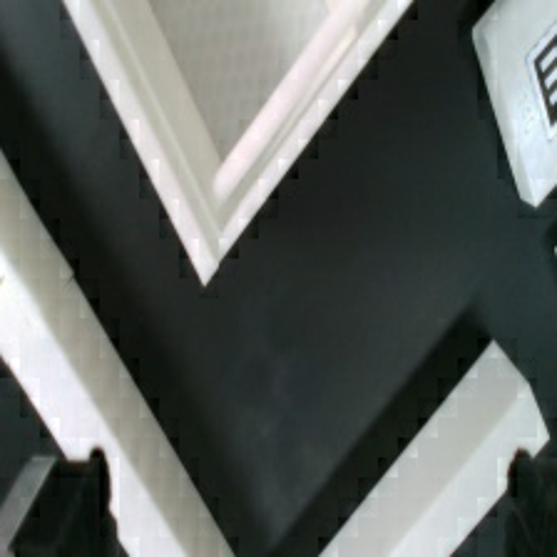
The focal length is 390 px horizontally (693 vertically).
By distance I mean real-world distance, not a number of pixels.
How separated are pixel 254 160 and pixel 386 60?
8.1 centimetres

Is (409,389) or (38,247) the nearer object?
(38,247)

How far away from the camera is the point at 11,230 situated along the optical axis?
0.550 feet

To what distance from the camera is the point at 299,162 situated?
187 mm

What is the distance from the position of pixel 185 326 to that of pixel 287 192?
6.4 centimetres

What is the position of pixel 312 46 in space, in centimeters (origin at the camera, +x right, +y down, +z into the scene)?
(1.0, -4.2, 12.8)

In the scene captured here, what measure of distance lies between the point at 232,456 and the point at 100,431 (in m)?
0.067

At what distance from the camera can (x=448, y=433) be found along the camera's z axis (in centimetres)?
19.6

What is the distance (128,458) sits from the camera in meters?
0.179

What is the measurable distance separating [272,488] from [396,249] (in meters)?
0.098

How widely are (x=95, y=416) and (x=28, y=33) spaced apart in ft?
0.326

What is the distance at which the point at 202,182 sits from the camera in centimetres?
13.8

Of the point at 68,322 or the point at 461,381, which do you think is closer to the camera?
the point at 68,322

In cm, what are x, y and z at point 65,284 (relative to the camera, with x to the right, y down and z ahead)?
(-10.2, 0.3, 18.5)

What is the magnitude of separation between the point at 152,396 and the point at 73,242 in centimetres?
5.7

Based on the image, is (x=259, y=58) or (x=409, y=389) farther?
(x=409, y=389)

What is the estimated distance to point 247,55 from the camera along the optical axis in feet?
0.581

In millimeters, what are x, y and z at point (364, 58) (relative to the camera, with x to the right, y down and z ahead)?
(26, -39, 126)

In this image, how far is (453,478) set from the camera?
0.183 metres

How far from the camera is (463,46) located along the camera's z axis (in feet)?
0.595

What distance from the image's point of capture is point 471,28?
0.591 ft
